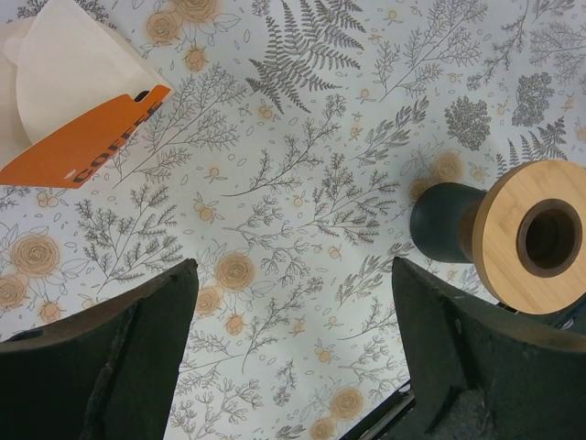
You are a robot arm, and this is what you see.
Prompt: What is the distance between the camera and the point at (266, 269)?
Response: approximately 374 millimetres

Prompt: How far away does the orange pack marked COFFEE at (86, 147) sit from the point where this was shot?
Response: approximately 264 millimetres

Prompt: How much distance separates the camera from the point at (541, 327)?
Response: approximately 78 millimetres

Prompt: So how far away from us is the point at (275, 299) in this picture?
Response: approximately 380 millimetres

Prompt: Distance of the point at (303, 254) from the lens?
Response: approximately 381 millimetres

